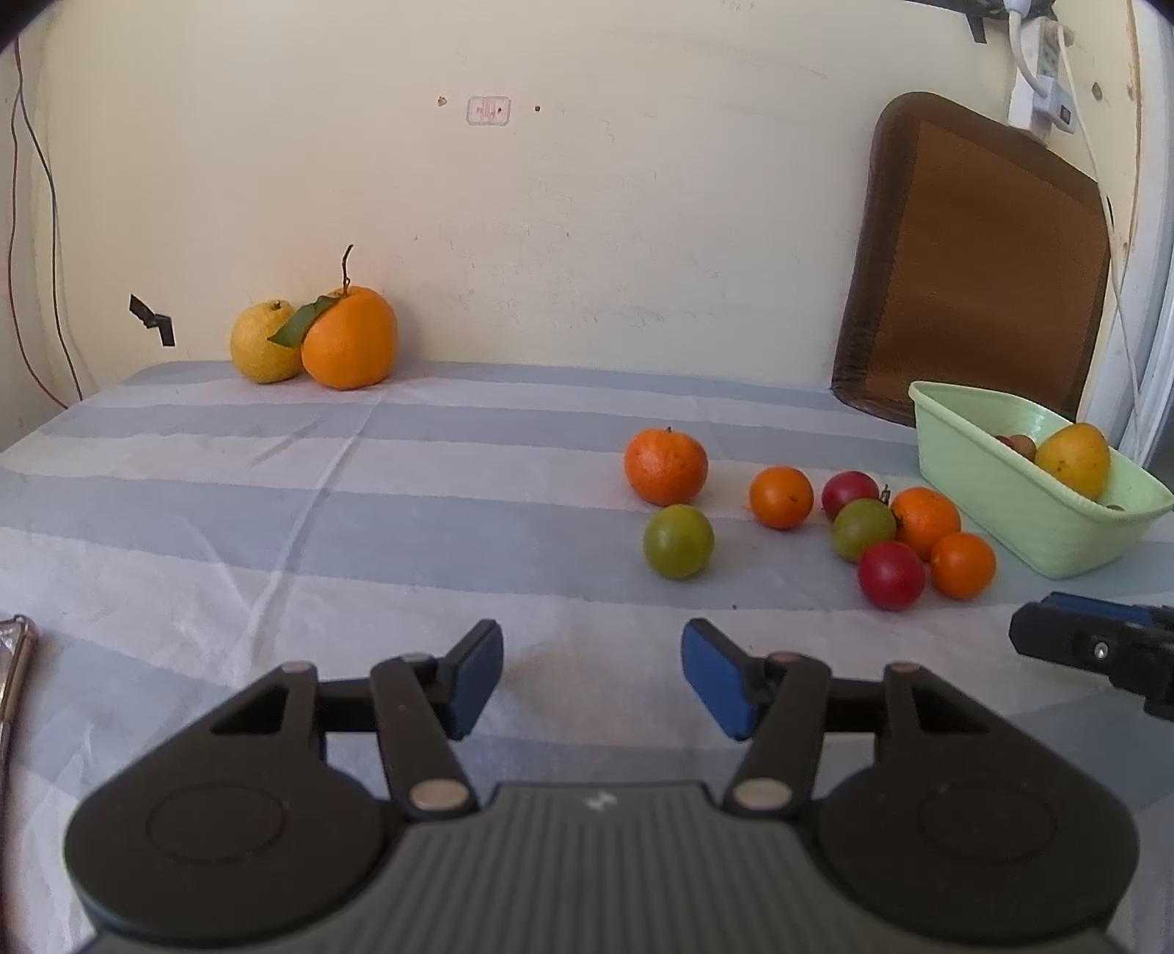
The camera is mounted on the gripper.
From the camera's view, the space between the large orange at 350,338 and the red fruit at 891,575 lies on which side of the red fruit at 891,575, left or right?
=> Left
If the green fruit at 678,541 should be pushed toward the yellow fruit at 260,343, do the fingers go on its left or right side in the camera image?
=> Right
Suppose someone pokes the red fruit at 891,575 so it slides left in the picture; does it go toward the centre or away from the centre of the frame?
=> Toward the centre
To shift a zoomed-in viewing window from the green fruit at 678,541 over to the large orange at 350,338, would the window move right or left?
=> Left
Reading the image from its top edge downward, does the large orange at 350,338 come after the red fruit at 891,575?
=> No
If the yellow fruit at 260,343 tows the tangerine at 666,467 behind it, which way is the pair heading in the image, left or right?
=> Left
